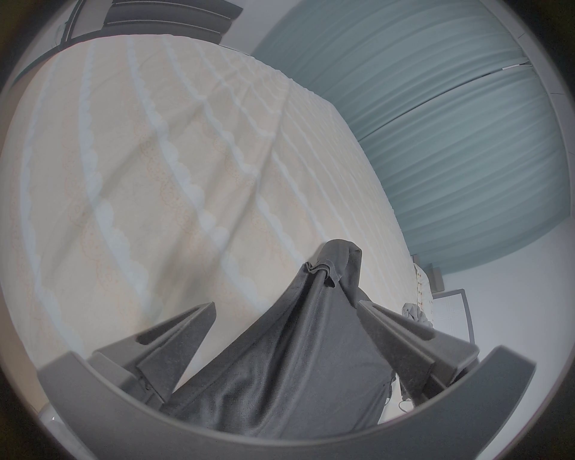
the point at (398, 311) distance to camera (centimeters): 45.6
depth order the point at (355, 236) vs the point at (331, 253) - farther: point at (355, 236)
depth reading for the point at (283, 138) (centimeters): 25.9
